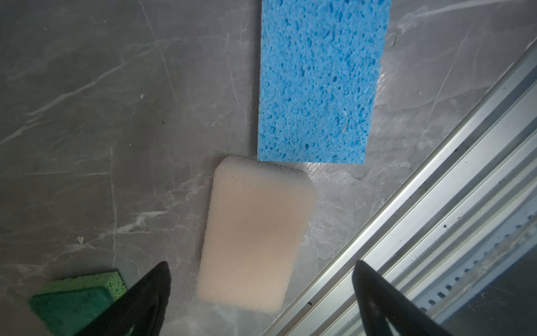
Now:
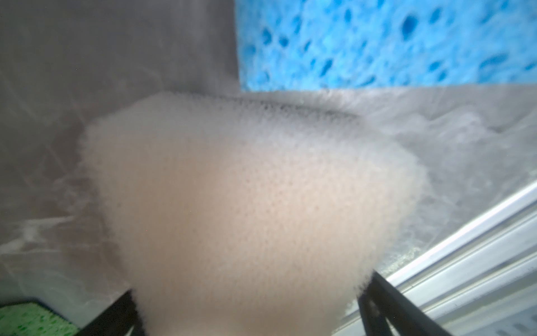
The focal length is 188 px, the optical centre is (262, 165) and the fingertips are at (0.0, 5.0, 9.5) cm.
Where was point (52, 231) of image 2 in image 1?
[152, 219]
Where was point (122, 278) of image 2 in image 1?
[177, 254]
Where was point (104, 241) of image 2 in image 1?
[177, 227]
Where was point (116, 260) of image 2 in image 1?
[179, 240]
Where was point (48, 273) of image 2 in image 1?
[135, 248]
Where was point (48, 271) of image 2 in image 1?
[136, 247]
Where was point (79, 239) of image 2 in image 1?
[164, 225]
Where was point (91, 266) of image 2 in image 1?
[162, 245]
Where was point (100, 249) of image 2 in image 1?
[173, 232]
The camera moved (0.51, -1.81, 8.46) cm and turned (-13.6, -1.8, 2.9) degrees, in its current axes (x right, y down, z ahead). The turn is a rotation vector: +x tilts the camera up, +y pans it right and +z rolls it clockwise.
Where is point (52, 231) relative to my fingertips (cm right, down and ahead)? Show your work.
Match in image 1: (152, 219)
Lens distortion: small
With the camera's turn undone = (152, 219) rotated by (13.6, 1.8, -2.9) degrees = (166, 177)
Shift in x = 166 − 52 = 114 px
Pixels from centre = 166 − 262 = -96 px
Depth = (focal length × move right − pixels from centre × move ahead) / shift = (188 × 0.51 − (-96) × 8.46) / 114 = (95.88 − (-812.16)) / 114 = 908.04 / 114 = 8.0 cm
Right of the camera ≈ -8.9 cm
Down from the camera ≈ 2.6 cm
Offset = (right, down, depth) − fingertips = (-8.9, 2.6, 8.0) − (0.0, 5.0, 9.5) = (-8.9, -2.4, -1.5) cm
Would closing now pinch that exact spot? no
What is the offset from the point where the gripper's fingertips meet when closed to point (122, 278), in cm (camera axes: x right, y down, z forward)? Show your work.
Match in image 1: (177, 254)
Lens distortion: small
With the camera's turn undone = (177, 254) rotated by (13.6, 1.8, -2.9) degrees = (193, 207)
Shift in x = 193 − 122 = 71 px
Pixels from centre = 193 − 262 = -69 px
Depth = (focal length × move right − pixels from centre × move ahead) / shift = (188 × 0.51 − (-69) × 8.46) / 71 = (95.88 − (-583.74)) / 71 = 679.62 / 71 = 9.6 cm
Right of the camera ≈ -7.1 cm
Down from the camera ≈ 5.4 cm
Offset = (right, down, depth) − fingertips = (-7.1, 5.4, 9.6) − (0.0, 5.0, 9.5) = (-7.1, 0.4, 0.1) cm
Would closing now pinch that exact spot? no
